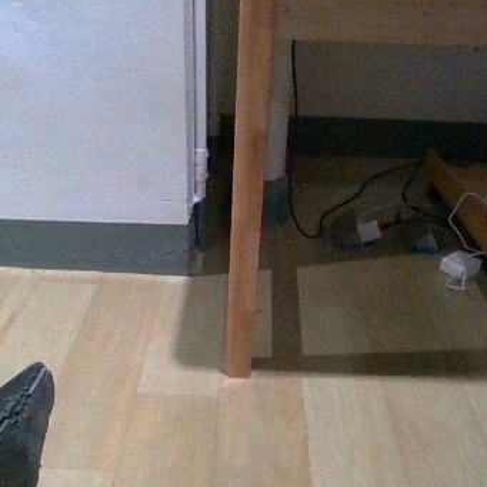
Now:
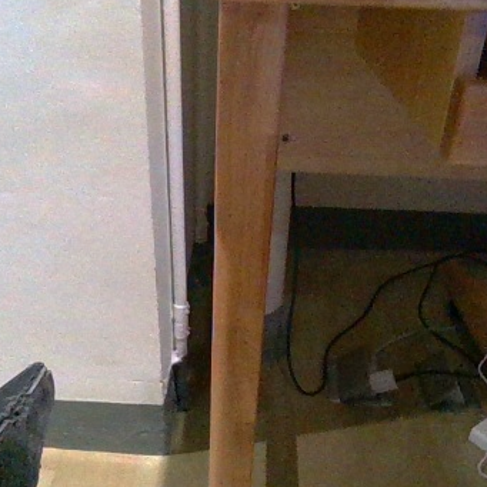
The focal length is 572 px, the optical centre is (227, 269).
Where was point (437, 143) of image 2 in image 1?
moved
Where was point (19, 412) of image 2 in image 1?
on the gripper
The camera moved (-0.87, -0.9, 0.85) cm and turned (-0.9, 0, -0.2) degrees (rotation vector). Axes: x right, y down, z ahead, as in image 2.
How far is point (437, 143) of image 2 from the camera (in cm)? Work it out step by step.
In image 1: it moved, so can't triangulate
Depth ≈ 34.2 cm
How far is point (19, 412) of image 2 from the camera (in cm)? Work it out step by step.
In image 1: it moves with the camera, so can't triangulate
Depth ≈ 8.5 cm
